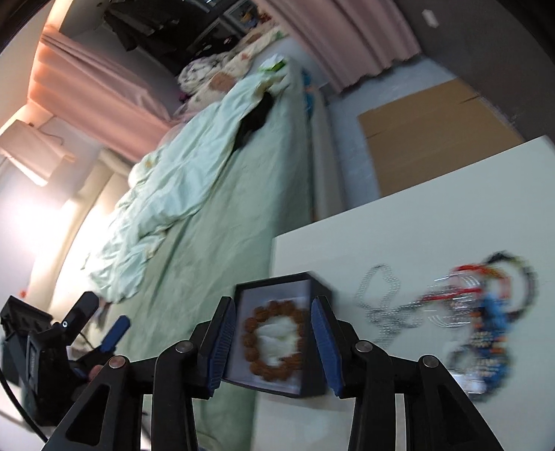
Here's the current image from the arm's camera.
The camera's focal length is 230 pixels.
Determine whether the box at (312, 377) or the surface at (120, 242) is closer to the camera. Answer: The box at (312, 377).
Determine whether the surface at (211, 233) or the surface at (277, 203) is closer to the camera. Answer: The surface at (277, 203).
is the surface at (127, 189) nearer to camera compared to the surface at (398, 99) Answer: No.
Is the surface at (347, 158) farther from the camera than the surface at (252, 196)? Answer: Yes.
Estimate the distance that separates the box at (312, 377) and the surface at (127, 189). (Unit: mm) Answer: 2425 mm.
